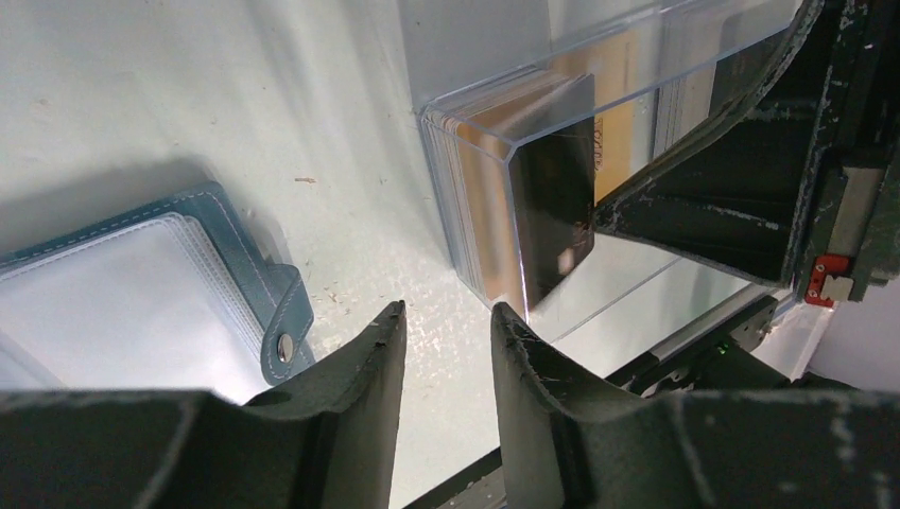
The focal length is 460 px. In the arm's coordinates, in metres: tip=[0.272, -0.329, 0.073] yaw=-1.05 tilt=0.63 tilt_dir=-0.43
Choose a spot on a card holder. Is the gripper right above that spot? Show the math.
Card holder: at (266, 283)
Spot straight below the gripper: (375, 236)
Gap right in the image ~ -0.046 m
Gap up in the image ~ -0.005 m
Image right, in the arm's axes = (cos(yaw), sin(yaw)) = (cos(-1.05), sin(-1.05)) = (0.498, -0.867)
Image up, in the arm's axes = (-sin(yaw), cos(yaw)) = (0.867, 0.498)
Move = gap right * image right + gap up * image up = -0.046 * (0.498, -0.867) + (-0.005) * (0.867, 0.498) = (-0.027, 0.037) m
Target = tip + move = (0.272, -0.329) + (-0.027, 0.037) = (0.245, -0.292) m
Length of the move = sqrt((-0.027)**2 + 0.037**2) = 0.046 m
Lined up (within 0.02 m)? 0.046 >= 0.02, so no
